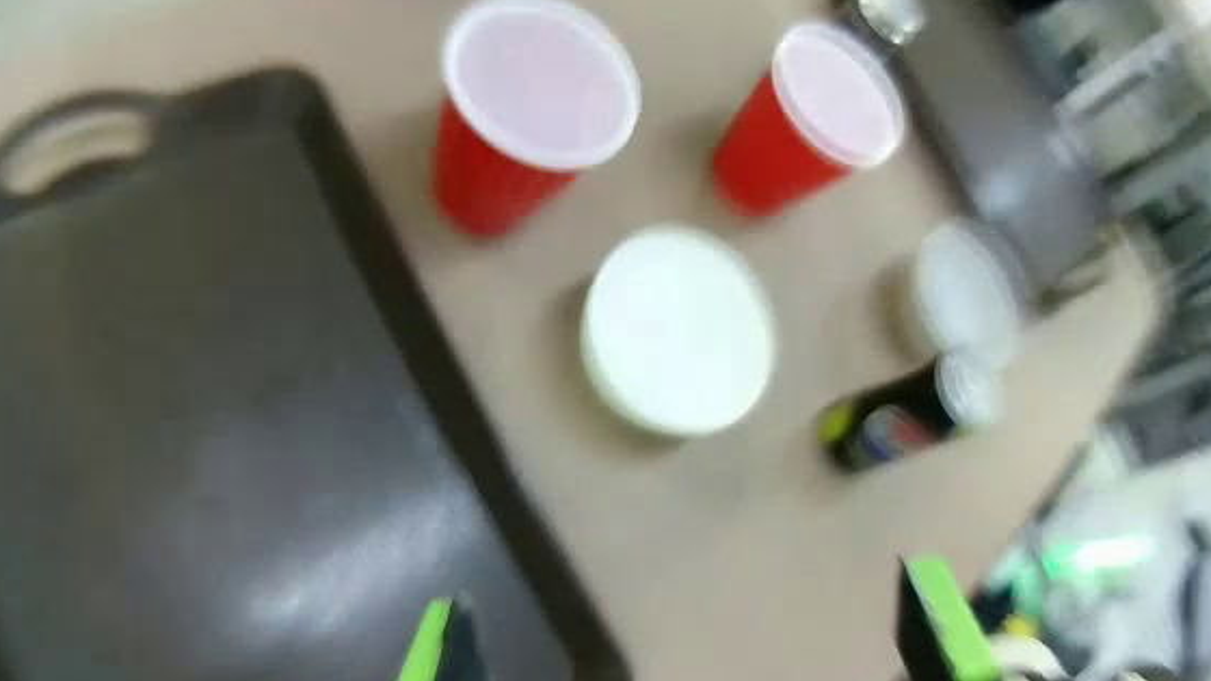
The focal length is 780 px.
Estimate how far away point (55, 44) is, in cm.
34.4
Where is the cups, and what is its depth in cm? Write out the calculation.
Pixel: (533, 115)
Endpoints: (441, 109), (633, 124)
Apparent size = √((633 − 441)² + (124 − 109)²) = 193 px
Actual size ≈ 9.2 cm
Distance from the camera = focal length × actual size ÷ apparent size = 780 × 9.2 ÷ 193 = 37.2 cm
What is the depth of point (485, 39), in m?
0.36
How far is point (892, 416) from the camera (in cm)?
43.9
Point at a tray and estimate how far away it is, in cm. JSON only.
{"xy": [171, 418], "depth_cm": 32.2}
